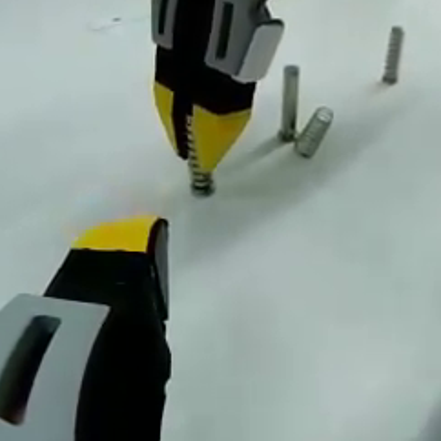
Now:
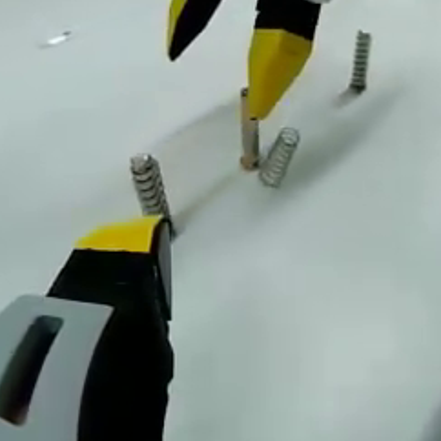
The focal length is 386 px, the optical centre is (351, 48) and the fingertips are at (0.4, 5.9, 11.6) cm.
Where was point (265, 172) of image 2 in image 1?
[300, 143]
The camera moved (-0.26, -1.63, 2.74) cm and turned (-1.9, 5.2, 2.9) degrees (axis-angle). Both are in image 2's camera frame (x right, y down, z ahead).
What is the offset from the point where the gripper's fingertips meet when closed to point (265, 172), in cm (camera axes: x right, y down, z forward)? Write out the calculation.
Same point in image 1: (300, 143)
Lens distortion: too large to triangulate
Estimated depth ≈ 24.4 cm
Right of the camera ≈ -5.8 cm
Down from the camera ≈ 8.2 cm
Offset = (right, down, depth) - fingertips = (-5.8, 8.2, 24.4) - (0.4, 5.9, 11.6) = (-6.2, 2.3, 12.8) cm
Is that point where the fingertips would close? no
